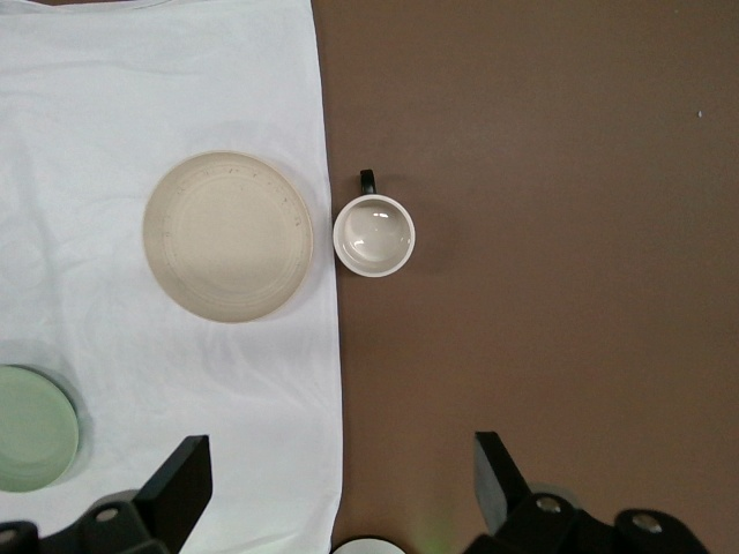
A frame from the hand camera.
**Question:** Report the depth value at point (x=215, y=360). A rough figure will do.
**Answer:** ~0.62 m

**Question:** The mug seen at (x=373, y=236) is how far from the camera? A rough figure will do.
**Answer:** ~0.59 m

**Question:** Find the distance between point (x=97, y=159) and the camera. A rough figure will do.
**Answer:** ~0.59 m

**Question:** which is nearer, point (x=534, y=461) or point (x=490, y=508)
**Answer:** point (x=490, y=508)

**Question:** Determine whether point (x=259, y=249) is located at a distance greater than 0.47 m from the camera.
**Answer:** yes

**Question:** Quick check: how far is point (x=709, y=407) from the mug seen at (x=373, y=236)? A rough figure will do.
**Answer:** ~0.53 m

